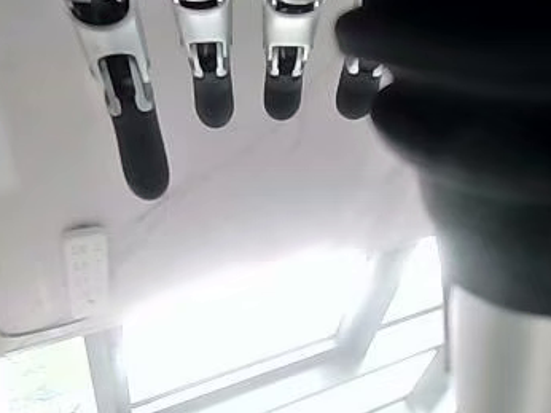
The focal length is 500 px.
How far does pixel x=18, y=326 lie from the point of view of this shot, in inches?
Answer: Approximately 37.7 in.
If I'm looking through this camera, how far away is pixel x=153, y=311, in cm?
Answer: Approximately 110.1 cm.
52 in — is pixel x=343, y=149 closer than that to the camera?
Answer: Yes.
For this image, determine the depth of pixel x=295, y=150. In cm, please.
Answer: Approximately 96.1 cm.
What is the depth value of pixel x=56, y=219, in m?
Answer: Approximately 0.837 m.
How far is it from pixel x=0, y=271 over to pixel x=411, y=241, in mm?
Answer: Approximately 1005 mm.
